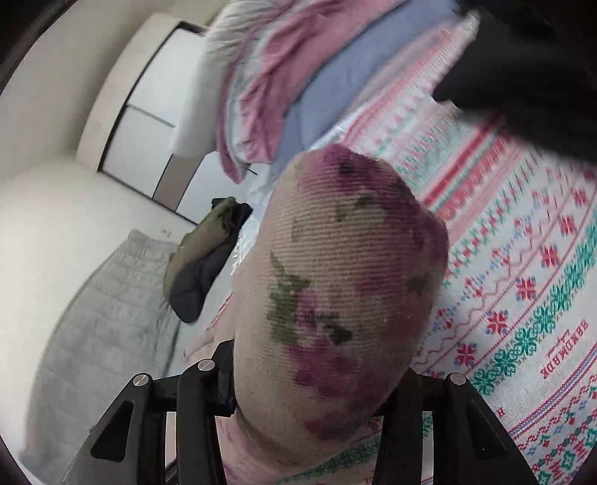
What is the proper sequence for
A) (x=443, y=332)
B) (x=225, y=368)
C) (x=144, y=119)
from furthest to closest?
(x=144, y=119) > (x=443, y=332) > (x=225, y=368)

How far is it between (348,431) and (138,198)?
2.472 m

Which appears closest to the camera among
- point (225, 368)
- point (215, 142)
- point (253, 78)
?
point (225, 368)

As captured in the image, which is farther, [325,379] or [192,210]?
[192,210]

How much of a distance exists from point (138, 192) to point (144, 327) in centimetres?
165.8

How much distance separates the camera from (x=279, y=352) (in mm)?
60

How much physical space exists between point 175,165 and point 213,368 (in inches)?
89.00

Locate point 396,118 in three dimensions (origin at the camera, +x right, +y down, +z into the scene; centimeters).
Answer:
(16.4, -24.2, 30.9)

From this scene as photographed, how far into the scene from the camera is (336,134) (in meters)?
0.448

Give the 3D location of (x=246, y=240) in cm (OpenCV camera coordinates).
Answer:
(-16.5, -6.4, 69.6)

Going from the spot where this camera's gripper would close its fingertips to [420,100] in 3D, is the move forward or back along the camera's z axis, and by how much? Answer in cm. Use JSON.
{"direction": "forward", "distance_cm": 14.3}

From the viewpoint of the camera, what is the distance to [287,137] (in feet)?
1.646

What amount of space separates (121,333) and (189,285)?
464mm

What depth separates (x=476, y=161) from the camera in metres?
0.154

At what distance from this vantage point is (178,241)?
5.855 ft

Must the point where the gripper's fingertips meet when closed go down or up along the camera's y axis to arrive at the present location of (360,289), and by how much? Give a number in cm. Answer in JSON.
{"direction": "up", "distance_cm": 3.0}

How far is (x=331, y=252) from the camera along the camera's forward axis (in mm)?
55

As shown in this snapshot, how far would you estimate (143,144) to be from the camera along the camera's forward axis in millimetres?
1591

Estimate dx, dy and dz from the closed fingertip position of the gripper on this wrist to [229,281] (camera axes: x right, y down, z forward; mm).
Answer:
(-210, 23, 527)

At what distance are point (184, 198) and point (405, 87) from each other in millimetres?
2146

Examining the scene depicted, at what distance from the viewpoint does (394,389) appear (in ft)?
0.213

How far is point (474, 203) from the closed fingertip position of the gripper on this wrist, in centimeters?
16.8

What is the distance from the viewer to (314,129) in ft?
1.606

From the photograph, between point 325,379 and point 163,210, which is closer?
point 325,379

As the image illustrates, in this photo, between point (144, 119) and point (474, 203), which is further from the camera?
point (144, 119)

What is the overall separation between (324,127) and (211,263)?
613 mm

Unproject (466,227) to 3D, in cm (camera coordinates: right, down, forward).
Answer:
(13.3, -2.7, 14.8)
